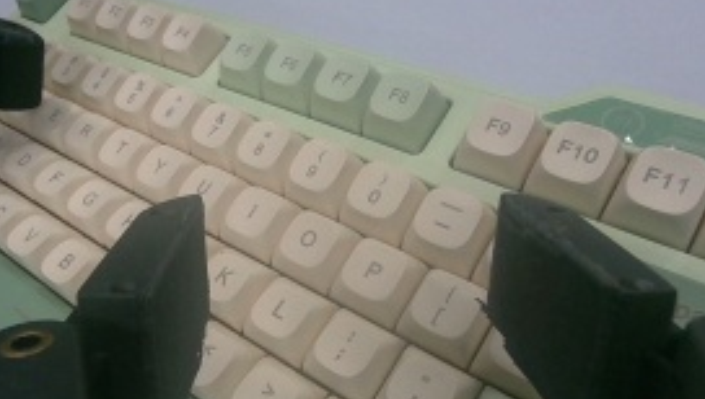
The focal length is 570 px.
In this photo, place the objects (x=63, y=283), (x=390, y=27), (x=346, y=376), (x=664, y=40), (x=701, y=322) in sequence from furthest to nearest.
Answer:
1. (x=390, y=27)
2. (x=664, y=40)
3. (x=63, y=283)
4. (x=346, y=376)
5. (x=701, y=322)

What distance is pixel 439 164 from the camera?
0.493 ft

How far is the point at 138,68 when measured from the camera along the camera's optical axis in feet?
0.65

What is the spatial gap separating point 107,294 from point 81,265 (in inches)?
3.74

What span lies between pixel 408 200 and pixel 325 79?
0.05 metres

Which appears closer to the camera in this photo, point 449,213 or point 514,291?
point 514,291

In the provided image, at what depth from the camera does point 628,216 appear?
0.412 ft

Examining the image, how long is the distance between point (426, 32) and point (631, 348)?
0.17m

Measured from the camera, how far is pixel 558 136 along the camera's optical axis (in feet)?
0.44

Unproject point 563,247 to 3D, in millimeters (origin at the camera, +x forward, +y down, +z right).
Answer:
(82, 7, 30)

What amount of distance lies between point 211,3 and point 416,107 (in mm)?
161

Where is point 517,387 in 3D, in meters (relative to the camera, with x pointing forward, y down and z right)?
(0.114, 0.038, 0.033)

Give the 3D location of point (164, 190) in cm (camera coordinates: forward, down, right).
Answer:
(16.1, -0.3, -5.5)

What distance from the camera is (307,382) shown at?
12.3 cm

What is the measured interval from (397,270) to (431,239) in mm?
11

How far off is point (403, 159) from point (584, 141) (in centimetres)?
4.4

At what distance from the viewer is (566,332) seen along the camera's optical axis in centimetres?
7.9

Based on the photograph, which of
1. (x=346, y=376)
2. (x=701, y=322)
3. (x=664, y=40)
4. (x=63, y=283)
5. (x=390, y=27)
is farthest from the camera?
(x=390, y=27)

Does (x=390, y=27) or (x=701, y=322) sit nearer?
(x=701, y=322)

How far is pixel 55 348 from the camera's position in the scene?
0.213 feet

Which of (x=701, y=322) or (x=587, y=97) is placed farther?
(x=587, y=97)

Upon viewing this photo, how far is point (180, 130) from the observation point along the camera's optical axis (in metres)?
0.17

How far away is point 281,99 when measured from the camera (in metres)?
0.17
